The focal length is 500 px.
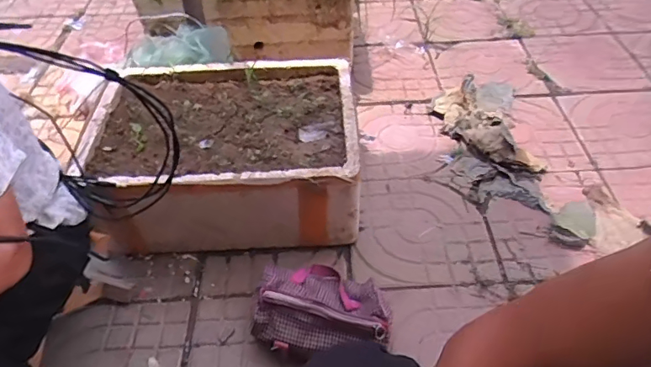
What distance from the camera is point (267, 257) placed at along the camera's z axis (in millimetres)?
1043

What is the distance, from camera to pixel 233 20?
4.299 ft

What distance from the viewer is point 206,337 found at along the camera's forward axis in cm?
91.9

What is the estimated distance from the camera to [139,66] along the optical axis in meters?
1.17

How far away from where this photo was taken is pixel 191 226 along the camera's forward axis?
38.50 inches

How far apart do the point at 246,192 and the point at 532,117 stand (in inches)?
30.37

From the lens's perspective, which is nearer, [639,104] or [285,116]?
[285,116]

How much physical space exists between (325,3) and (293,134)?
0.41 metres

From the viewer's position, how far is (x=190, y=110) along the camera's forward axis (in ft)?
3.55

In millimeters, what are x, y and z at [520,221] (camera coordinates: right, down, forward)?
(412, 81, 1052)

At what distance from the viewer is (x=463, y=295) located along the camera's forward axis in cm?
95.2

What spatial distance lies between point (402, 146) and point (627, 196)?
50.5 centimetres

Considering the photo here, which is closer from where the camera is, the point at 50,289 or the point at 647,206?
the point at 50,289

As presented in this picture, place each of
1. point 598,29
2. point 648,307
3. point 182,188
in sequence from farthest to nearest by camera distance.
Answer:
point 598,29 → point 182,188 → point 648,307

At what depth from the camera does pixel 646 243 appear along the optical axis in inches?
11.53

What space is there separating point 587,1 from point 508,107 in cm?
59.2

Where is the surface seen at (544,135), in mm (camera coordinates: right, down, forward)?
(536, -118, 1218)

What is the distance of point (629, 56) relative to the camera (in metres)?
1.39

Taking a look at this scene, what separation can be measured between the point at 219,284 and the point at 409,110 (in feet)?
2.23

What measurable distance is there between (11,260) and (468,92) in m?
1.11

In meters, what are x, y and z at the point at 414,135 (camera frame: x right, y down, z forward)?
(0.227, -0.124, 1.274)

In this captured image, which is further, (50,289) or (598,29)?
(598,29)

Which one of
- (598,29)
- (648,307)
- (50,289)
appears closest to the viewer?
(648,307)
